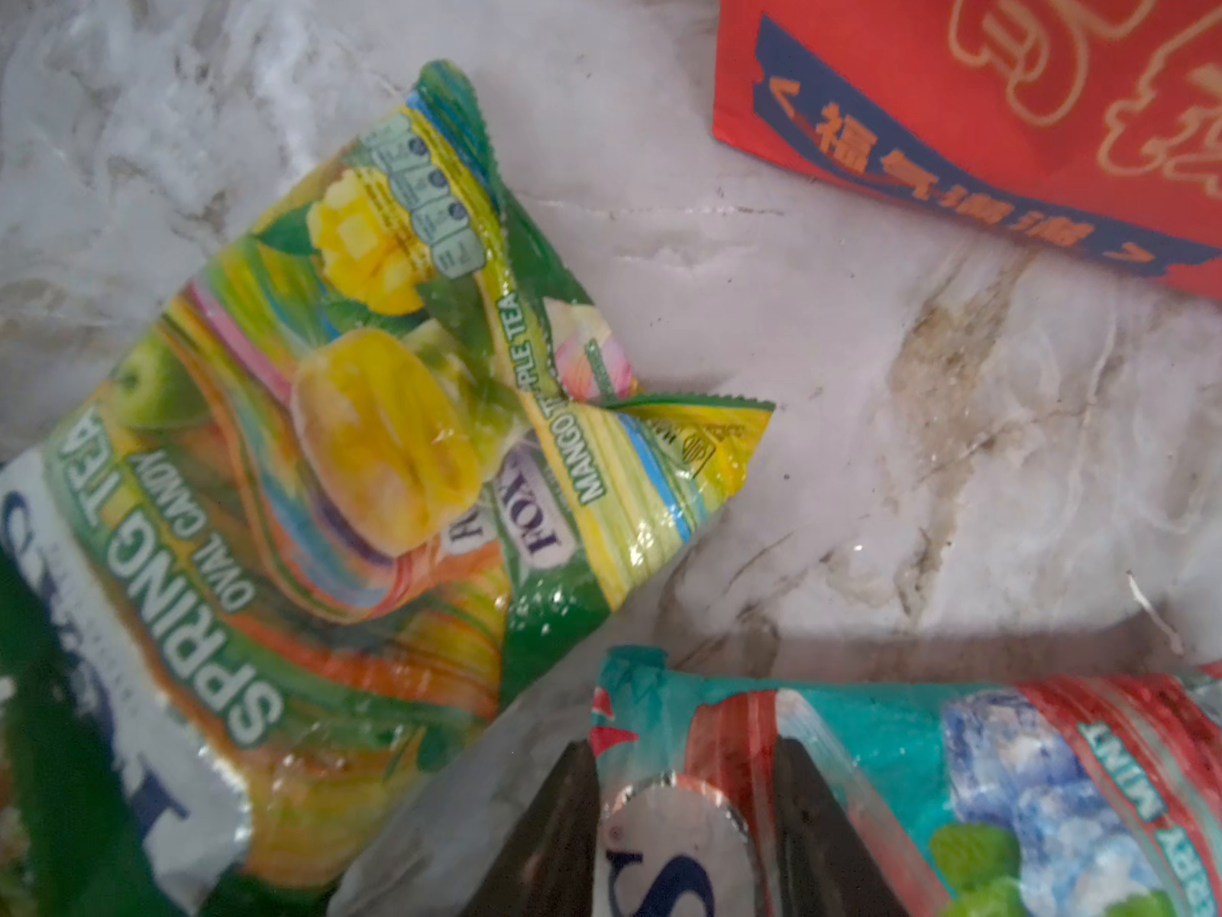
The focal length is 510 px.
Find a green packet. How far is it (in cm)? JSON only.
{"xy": [370, 482], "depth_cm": 10.4}
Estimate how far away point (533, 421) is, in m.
0.11
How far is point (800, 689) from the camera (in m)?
0.10
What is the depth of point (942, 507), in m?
0.12
